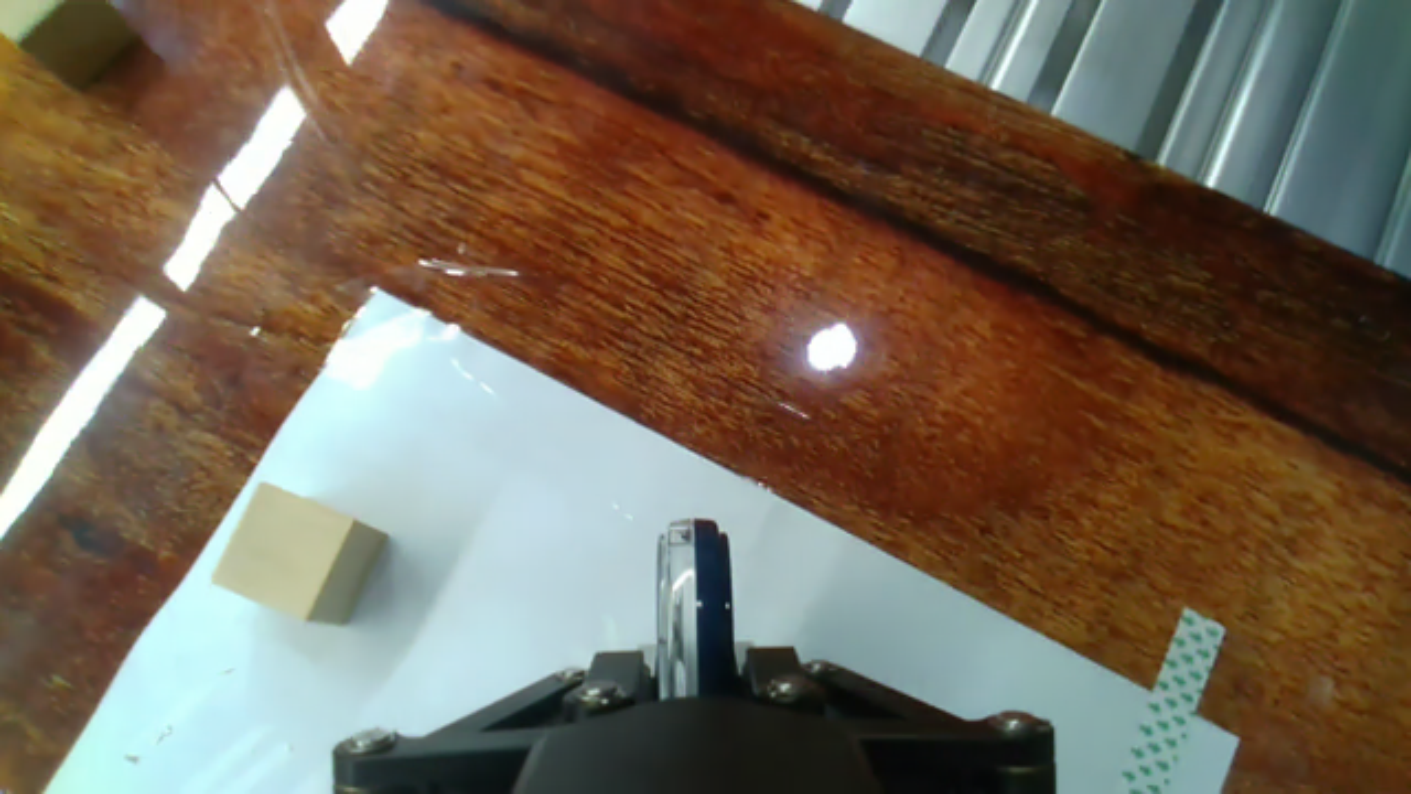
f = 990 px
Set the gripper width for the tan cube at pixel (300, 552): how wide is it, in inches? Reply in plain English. 1.5 inches, roughly.
